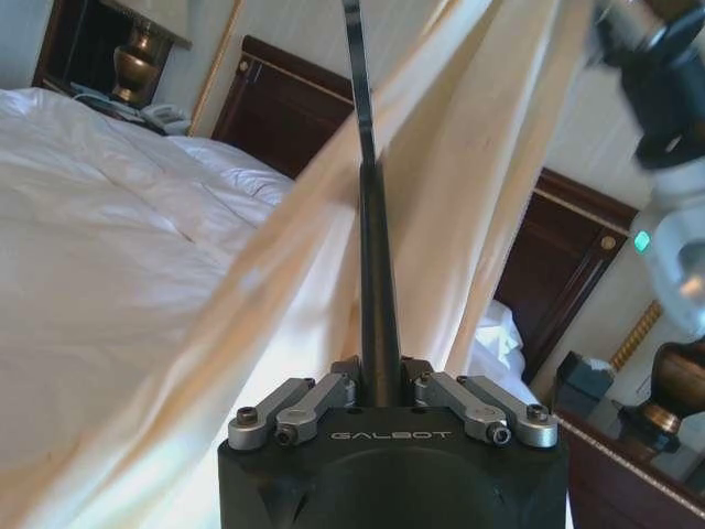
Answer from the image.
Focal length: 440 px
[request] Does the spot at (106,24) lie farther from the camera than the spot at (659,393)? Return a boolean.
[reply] true
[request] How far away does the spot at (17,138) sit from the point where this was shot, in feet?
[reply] approx. 3.4 feet
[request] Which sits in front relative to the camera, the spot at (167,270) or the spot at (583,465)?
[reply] the spot at (167,270)
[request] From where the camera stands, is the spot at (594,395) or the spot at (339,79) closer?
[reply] the spot at (594,395)
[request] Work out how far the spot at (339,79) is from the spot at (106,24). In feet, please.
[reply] approx. 6.9 feet
